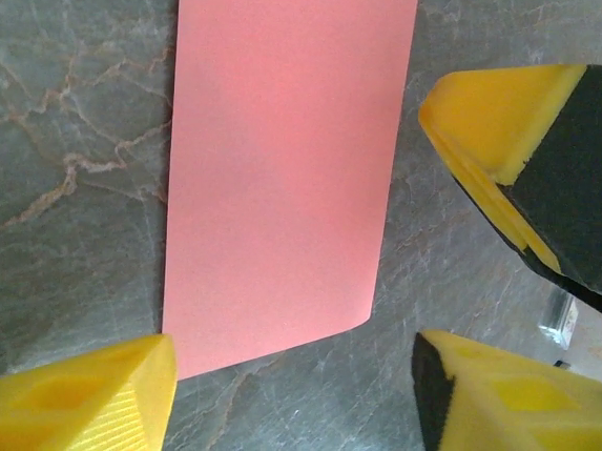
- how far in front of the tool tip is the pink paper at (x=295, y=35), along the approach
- About 7.7 centimeters.
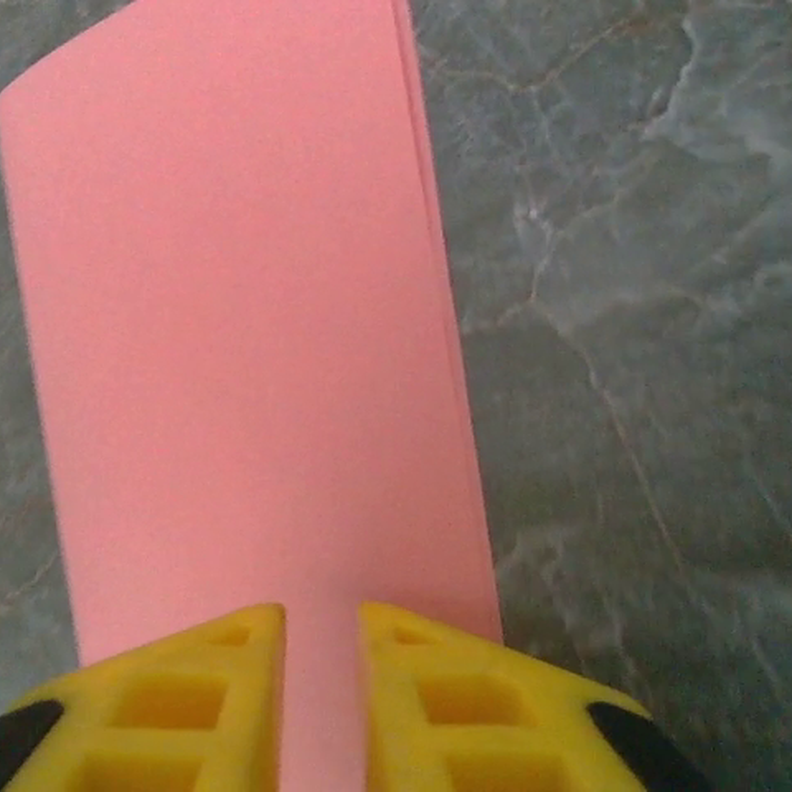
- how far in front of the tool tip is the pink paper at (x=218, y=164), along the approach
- About 4.9 centimeters.
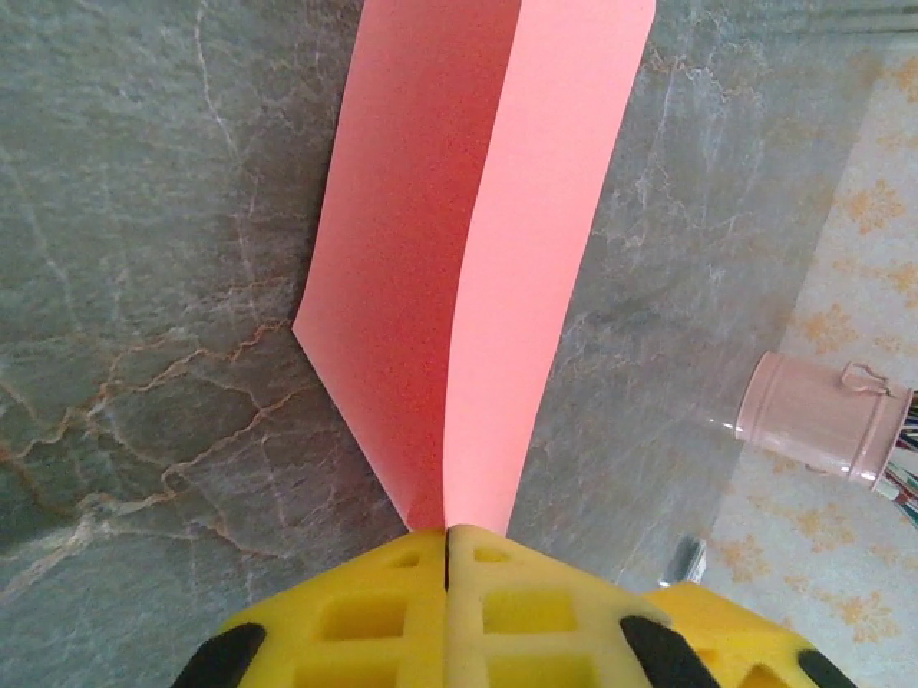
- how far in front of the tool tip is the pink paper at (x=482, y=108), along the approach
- About 1.2 centimeters.
